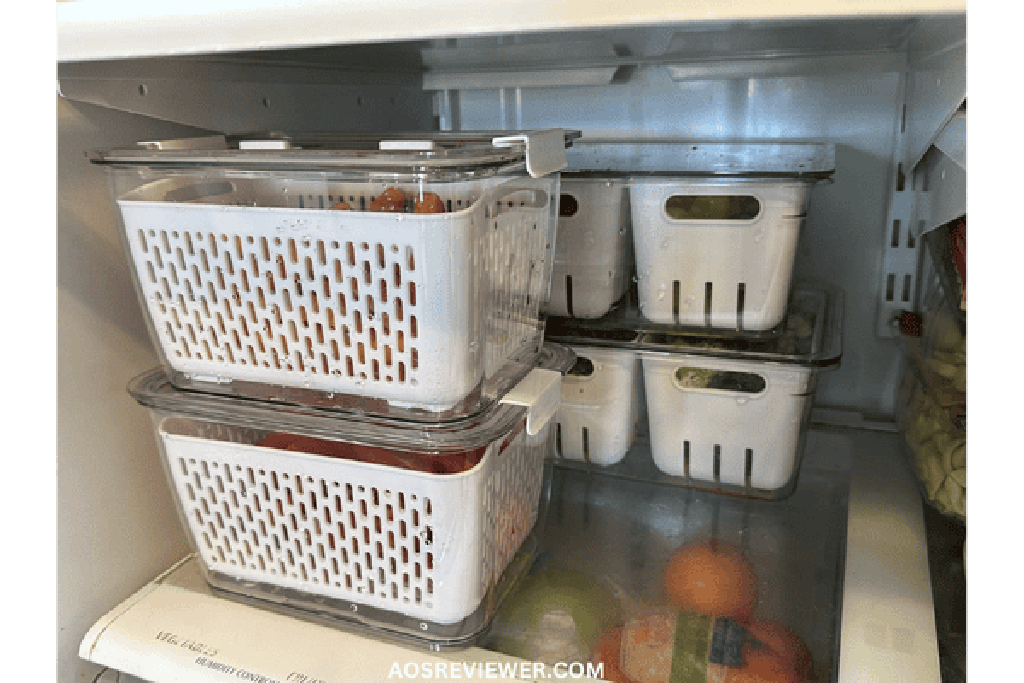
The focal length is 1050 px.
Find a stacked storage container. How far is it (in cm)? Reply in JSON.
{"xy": [354, 361], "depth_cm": 62.3}
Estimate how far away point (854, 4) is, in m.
0.500
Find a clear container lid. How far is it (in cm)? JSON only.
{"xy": [359, 152], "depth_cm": 58.4}
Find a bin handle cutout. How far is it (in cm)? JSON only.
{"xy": [719, 381], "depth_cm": 78.3}
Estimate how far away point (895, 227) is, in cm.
90.2
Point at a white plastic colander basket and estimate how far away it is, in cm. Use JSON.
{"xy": [352, 502], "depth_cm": 66.3}
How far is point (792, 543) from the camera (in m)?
0.793
